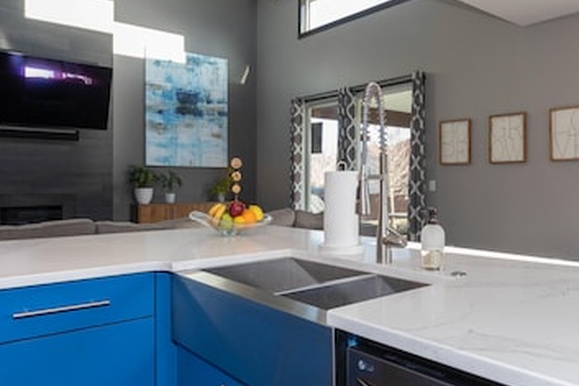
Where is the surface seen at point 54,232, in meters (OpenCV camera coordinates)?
(-1.21, 0.21, 2.79)

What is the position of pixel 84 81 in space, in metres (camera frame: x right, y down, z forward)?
(-2.17, -1.19, 5.73)

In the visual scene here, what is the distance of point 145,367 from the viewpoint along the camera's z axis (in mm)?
1651

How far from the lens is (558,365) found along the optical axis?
67cm

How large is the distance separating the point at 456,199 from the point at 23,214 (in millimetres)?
4426

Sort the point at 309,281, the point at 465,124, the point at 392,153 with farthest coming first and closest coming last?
the point at 392,153, the point at 465,124, the point at 309,281

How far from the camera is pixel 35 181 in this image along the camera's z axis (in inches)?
220

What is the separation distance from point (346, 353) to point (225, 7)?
703 centimetres

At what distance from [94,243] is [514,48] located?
4.06 meters

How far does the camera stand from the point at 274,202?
23.7ft

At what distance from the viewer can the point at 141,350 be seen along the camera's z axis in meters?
1.64

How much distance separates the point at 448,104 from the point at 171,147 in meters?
3.51

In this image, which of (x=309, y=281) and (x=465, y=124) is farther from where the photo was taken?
(x=465, y=124)

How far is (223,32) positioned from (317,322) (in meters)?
6.81

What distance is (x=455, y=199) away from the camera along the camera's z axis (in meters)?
5.09

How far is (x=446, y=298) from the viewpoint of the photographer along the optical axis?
1.10 metres

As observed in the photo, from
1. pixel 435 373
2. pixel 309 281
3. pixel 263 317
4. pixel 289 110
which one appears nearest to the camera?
pixel 435 373

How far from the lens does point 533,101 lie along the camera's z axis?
4414 mm

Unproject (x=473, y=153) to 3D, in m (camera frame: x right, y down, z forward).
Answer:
(1.82, -0.39, 4.92)

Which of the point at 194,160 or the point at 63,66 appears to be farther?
the point at 194,160

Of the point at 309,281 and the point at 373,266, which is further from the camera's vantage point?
the point at 309,281

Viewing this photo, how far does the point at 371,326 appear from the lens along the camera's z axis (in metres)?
0.91

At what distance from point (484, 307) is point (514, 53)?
13.8ft
